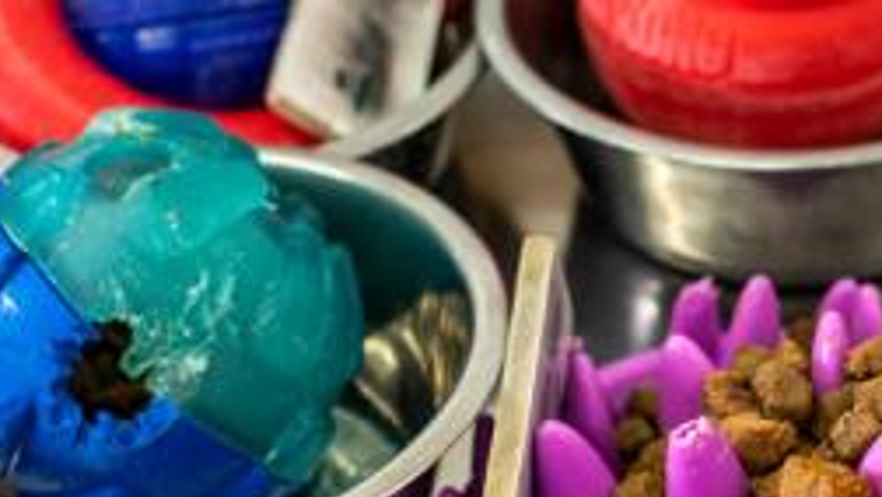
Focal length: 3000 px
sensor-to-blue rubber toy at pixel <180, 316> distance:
829 millimetres.
